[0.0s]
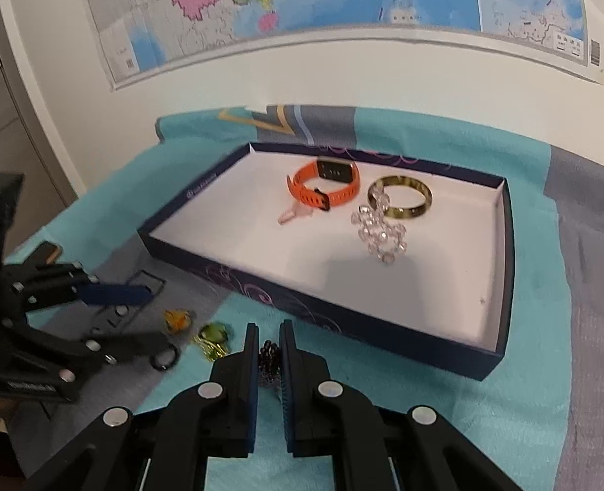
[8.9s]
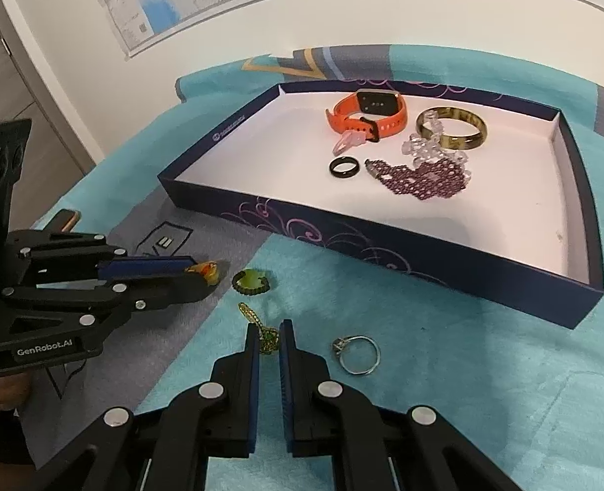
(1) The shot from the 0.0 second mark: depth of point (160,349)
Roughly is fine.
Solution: I'd estimate 169 mm.
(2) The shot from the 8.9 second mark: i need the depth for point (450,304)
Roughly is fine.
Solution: Somewhere near 130 mm.
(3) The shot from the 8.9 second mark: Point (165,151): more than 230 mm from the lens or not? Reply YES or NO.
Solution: YES
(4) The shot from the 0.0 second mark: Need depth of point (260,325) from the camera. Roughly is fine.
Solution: It's about 199 mm away.
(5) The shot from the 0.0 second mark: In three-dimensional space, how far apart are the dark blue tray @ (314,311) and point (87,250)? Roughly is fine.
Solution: Estimated: 294 mm.
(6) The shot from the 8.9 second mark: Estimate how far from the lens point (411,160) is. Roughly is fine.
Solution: Around 206 mm.
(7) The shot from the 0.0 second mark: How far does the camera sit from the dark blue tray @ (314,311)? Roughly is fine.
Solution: Approximately 180 mm.
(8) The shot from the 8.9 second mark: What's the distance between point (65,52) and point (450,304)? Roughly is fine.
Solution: Somewhere around 1276 mm.
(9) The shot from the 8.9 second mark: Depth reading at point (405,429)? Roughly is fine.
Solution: 66 mm or so.
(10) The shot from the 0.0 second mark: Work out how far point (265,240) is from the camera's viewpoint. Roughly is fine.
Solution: That's 260 mm.
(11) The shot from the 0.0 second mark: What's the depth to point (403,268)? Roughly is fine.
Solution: Its depth is about 216 mm.
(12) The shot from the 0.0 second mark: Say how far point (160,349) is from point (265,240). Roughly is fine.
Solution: ~129 mm
